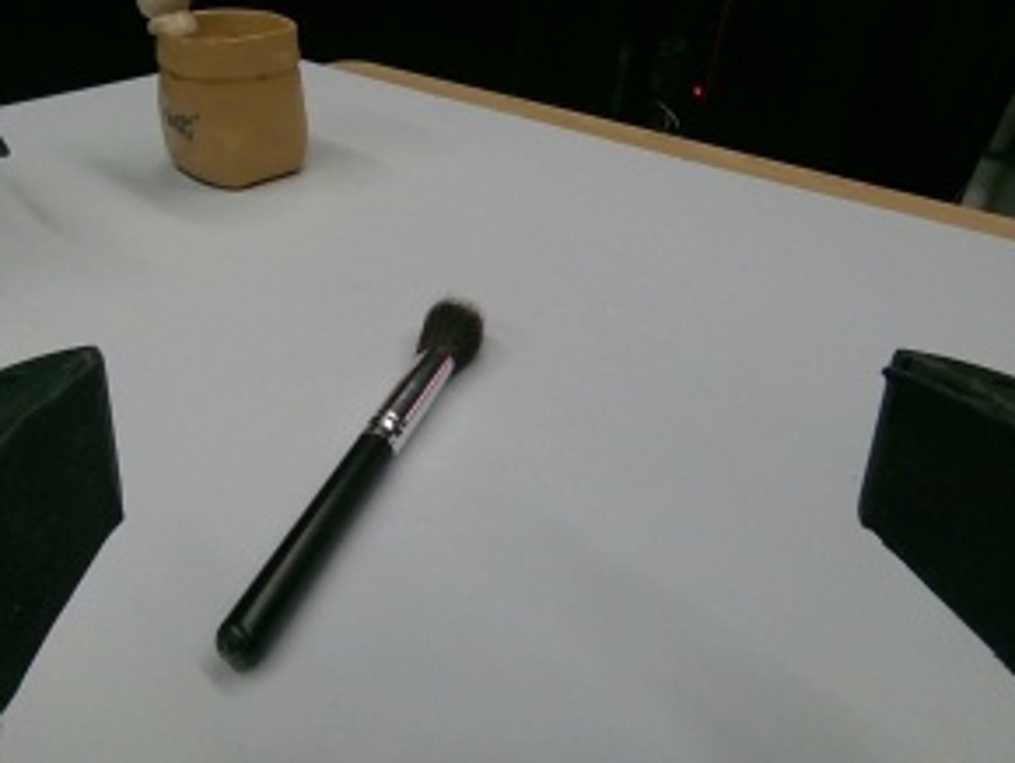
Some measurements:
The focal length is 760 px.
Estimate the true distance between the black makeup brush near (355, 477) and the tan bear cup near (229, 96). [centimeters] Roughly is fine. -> 25 cm
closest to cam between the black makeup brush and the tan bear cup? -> The black makeup brush
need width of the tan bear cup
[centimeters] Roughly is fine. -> 8 cm
